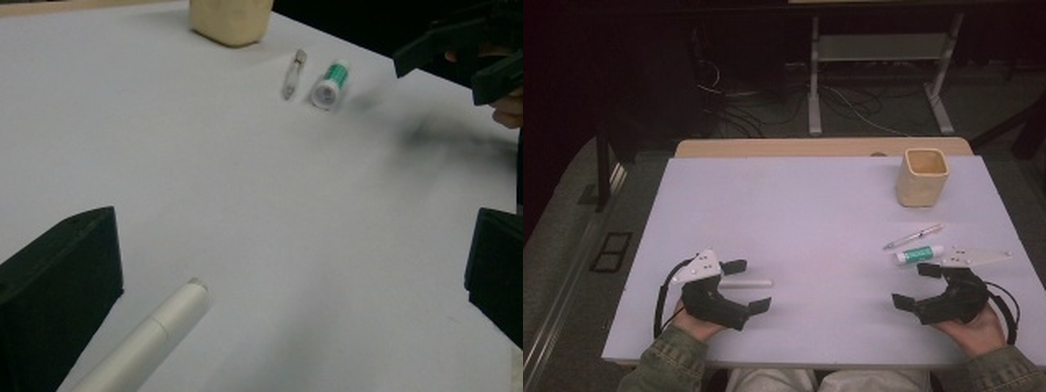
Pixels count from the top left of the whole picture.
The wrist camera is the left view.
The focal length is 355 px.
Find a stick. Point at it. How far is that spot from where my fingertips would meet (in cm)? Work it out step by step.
Where the fingertips would meet: pixel (293, 216), depth ≈ 11.2 cm
Stick: pixel (144, 343), depth ≈ 14.2 cm
Forward = object depth - fingertip depth = 14.2 - 11.2 = 3.0 cm
Right of the fingertips ≈ -5.7 cm
Down from the fingertips ≈ 5.3 cm
Total distance = √(forward² + right² + down²) = √(3.0² + (-5.7)² + 5.3²) = 8.3 cm
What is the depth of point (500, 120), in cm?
32.6
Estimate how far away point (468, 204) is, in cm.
28.1
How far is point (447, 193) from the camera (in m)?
0.29
